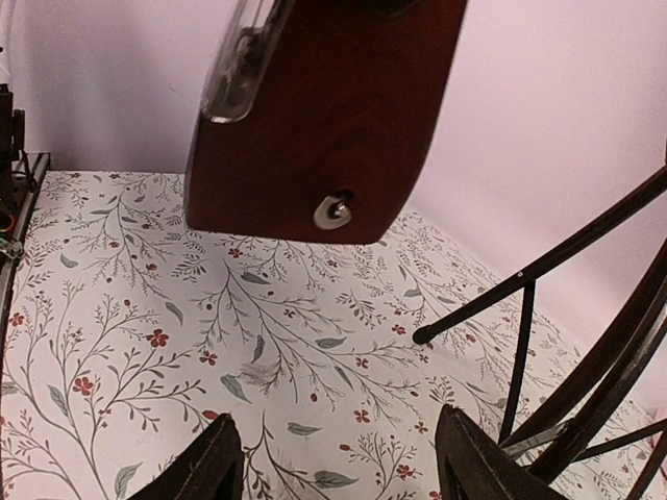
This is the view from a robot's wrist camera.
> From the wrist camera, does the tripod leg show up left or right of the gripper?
Right
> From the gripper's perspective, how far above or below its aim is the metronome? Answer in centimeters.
Up by 8.3 cm
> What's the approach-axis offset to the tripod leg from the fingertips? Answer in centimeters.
Around 14.2 cm
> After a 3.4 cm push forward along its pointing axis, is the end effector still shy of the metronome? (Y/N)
Y
